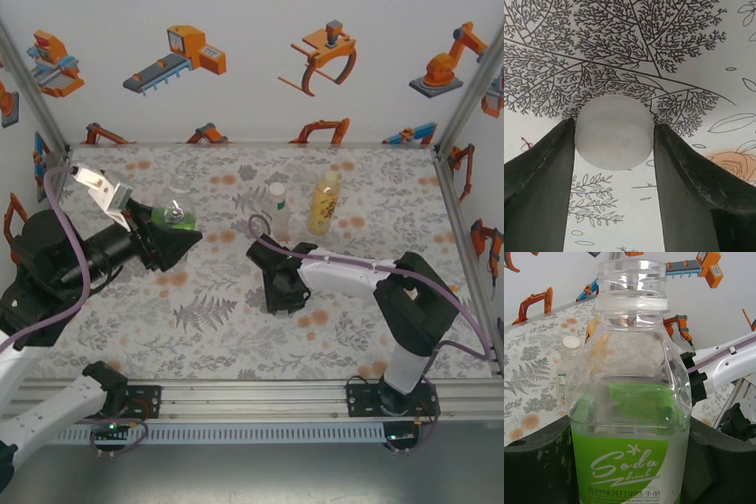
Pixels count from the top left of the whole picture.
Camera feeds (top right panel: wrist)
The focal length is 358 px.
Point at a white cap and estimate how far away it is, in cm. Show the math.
Position in the image: (614, 130)
Edge pixels: (612, 170), (616, 94)
Span in the image = √((616 - 612)² + (170 - 94)²) = 76 px
Real span ≈ 3.2 cm
Depth = focal length × real span / span in the image = 358 × 3.2 / 76 = 15.1 cm
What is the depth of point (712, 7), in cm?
12.0
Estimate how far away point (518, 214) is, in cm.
6.5
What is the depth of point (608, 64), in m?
0.135
